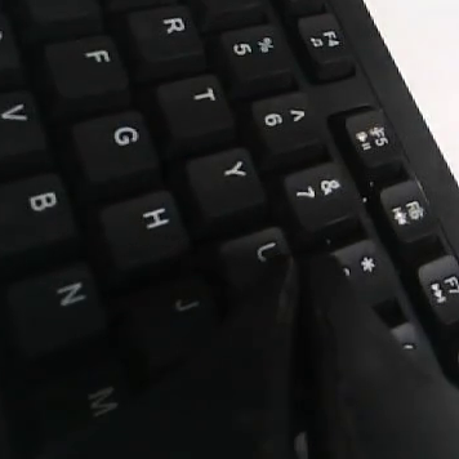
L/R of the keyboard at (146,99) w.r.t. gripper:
left
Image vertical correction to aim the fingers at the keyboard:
up
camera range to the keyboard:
13.9cm
